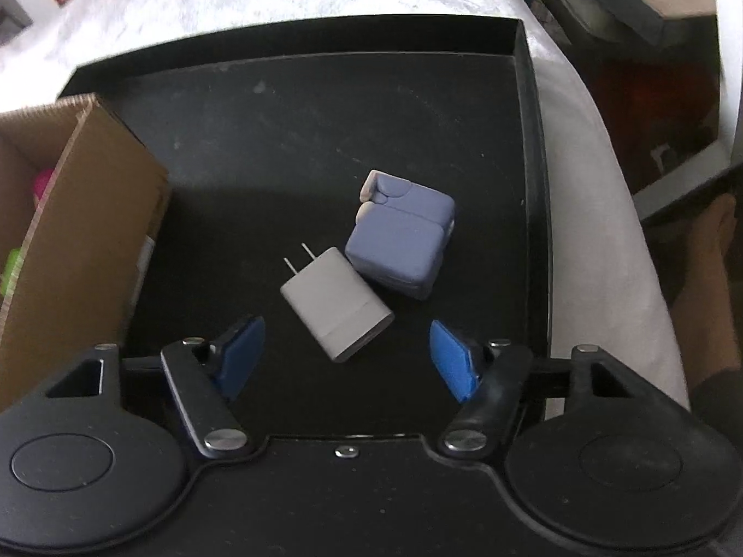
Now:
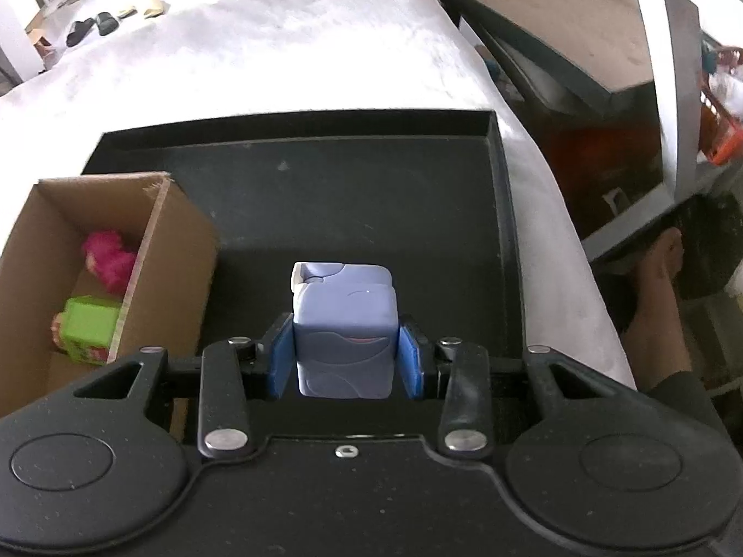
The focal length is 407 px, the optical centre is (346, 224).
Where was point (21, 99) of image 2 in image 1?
[21, 46]
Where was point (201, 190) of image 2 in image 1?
[169, 120]
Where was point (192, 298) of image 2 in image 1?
[125, 243]
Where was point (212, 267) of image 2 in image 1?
[157, 205]
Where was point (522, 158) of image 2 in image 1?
[557, 82]
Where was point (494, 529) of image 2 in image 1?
on the gripper
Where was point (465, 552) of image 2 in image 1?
on the gripper
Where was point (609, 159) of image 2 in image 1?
[658, 109]
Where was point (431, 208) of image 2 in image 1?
[437, 136]
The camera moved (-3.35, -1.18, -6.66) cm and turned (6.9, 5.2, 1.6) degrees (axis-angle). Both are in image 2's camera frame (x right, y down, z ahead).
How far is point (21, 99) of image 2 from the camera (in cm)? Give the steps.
Match in image 1: (21, 46)
Lens distortion: too large to triangulate
Estimated depth ≈ 54.2 cm
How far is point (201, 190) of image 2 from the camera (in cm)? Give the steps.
Match in image 1: (169, 120)
Lens distortion: too large to triangulate
Estimated depth ≈ 33.9 cm
